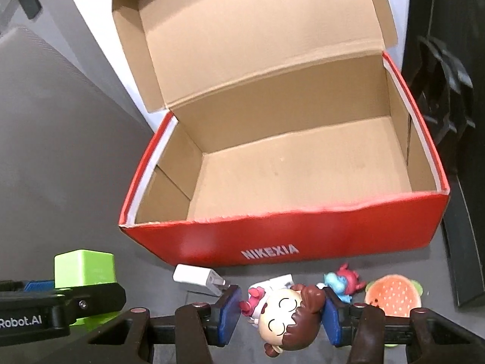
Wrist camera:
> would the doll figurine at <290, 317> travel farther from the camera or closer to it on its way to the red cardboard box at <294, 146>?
farther
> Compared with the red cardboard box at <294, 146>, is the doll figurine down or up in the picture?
down
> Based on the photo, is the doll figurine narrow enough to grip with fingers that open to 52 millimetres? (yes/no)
yes
